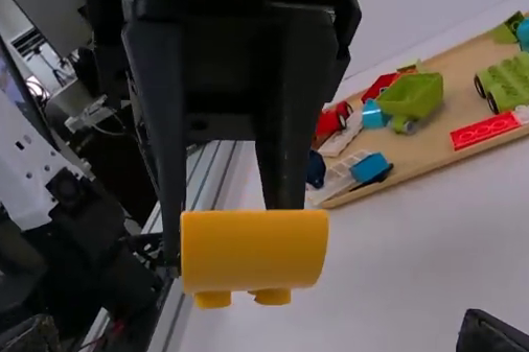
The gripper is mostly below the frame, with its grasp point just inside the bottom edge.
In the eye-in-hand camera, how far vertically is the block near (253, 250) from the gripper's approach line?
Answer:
up by 23 millimetres
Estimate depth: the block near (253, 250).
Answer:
87 millimetres
